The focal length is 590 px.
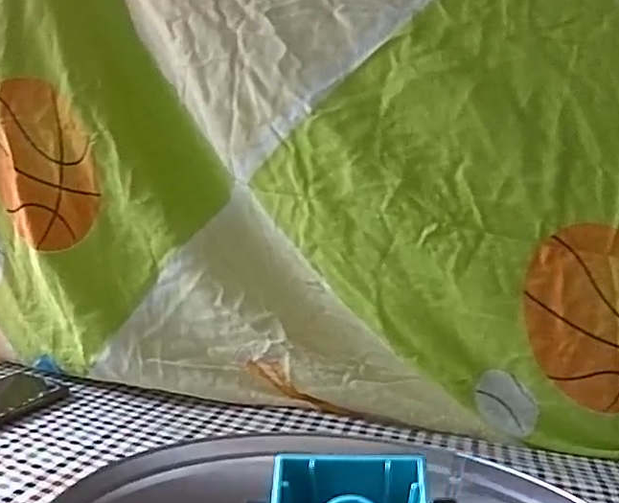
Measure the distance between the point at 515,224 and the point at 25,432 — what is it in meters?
0.421

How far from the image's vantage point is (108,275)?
51.2 centimetres

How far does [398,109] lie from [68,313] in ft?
1.105

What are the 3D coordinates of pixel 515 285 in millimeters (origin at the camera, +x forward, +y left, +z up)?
(451, -165, -23)

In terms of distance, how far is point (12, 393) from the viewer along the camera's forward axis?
1.515ft

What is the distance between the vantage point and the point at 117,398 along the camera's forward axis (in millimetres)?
507

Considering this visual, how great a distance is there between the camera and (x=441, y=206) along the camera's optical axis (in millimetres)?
457

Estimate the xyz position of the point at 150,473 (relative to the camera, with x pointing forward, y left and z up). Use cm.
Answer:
(25.7, 7.7, -10.3)

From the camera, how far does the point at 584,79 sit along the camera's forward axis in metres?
0.429

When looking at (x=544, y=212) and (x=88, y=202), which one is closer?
(x=544, y=212)

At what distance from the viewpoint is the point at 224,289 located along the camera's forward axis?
0.509 m

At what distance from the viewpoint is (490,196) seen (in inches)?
17.69

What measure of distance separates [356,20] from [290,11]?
0.181ft

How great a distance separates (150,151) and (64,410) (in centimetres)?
23.6

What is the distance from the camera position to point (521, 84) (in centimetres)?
43.8

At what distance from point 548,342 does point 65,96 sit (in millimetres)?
480

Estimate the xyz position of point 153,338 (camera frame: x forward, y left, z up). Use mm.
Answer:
(513, 141, -75)

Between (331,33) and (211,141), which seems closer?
(331,33)

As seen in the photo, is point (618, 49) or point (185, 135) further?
point (185, 135)

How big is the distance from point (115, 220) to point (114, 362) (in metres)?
0.128

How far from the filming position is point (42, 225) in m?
0.504
